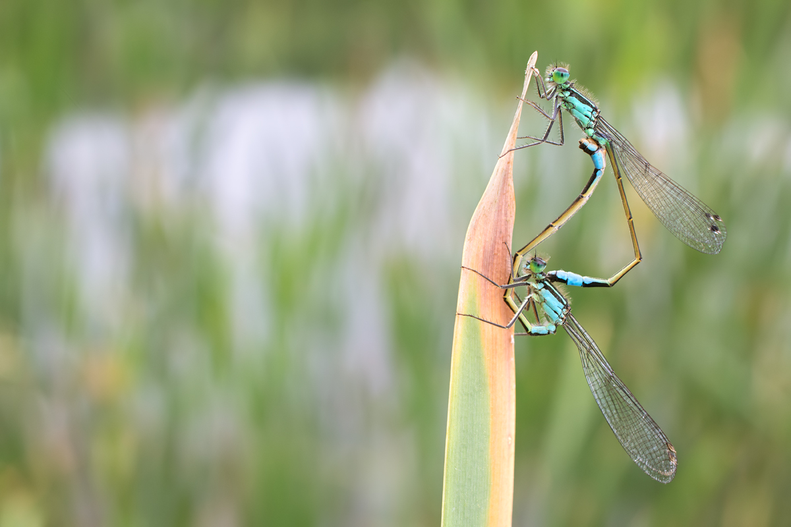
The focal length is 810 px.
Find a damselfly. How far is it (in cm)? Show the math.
Location: (593, 364)
Edges: (522, 266), (672, 478)
Size in pixels = sqrt((672 - 522)^2 + (478 - 266)^2) = 260 px
Physical size: about 2.4 cm
Distance = focal length * physical size / size in pixels = 810 * 2.4 / 260 = 7.5 cm
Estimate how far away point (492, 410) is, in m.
0.049
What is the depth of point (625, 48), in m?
0.098
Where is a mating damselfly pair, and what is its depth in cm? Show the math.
Location: (557, 302)
Edges: (563, 66), (652, 476)
Size in pixels = sqrt((652 - 563)^2 + (476 - 66)^2) = 420 px
Physical size: about 4.0 cm
Distance = focal length * physical size / size in pixels = 810 * 4.0 / 420 = 7.7 cm
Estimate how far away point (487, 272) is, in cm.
5.2
